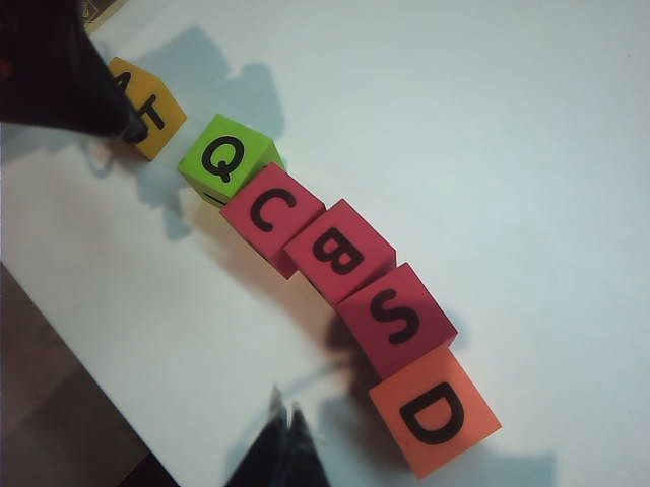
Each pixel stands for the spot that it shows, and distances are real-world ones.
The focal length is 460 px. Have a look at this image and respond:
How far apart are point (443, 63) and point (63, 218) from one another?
34.0 centimetres

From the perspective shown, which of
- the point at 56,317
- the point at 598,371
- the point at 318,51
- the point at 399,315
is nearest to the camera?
the point at 399,315

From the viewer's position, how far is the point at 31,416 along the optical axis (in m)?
1.110

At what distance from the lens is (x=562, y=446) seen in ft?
0.903

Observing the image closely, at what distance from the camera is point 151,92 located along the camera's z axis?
35.7 centimetres

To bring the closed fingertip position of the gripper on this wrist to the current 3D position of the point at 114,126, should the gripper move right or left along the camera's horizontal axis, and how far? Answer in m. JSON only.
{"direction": "left", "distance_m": 0.110}

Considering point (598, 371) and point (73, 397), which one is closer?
point (598, 371)

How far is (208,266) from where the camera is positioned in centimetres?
35.0

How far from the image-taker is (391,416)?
0.248m

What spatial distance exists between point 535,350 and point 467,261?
71mm

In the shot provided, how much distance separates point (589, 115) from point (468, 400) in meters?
0.240

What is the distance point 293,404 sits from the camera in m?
0.306

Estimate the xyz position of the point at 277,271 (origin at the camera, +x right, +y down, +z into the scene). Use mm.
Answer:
(-38, 21, 331)

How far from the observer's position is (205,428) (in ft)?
1.013

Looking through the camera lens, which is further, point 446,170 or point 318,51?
point 318,51

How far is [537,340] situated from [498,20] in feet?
0.878

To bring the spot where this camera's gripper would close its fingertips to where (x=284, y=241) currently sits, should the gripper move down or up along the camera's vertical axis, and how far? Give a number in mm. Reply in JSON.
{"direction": "up", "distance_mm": 37}

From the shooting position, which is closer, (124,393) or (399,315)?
(399,315)

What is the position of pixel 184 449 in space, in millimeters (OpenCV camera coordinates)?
(-97, 137, 306)

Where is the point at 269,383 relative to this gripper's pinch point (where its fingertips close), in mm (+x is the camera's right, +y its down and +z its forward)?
(-33, 58, 217)

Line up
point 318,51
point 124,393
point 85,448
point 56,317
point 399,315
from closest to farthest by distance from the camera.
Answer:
point 399,315
point 124,393
point 56,317
point 318,51
point 85,448

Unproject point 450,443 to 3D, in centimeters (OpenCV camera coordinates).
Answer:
(6.2, 10.4, 23.9)

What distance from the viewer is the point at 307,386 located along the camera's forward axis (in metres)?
0.309

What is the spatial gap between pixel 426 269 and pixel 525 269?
2.60 inches

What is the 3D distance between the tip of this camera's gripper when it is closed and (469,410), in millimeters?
176

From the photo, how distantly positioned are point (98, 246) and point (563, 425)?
13.98 inches

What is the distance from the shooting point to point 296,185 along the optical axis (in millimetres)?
307
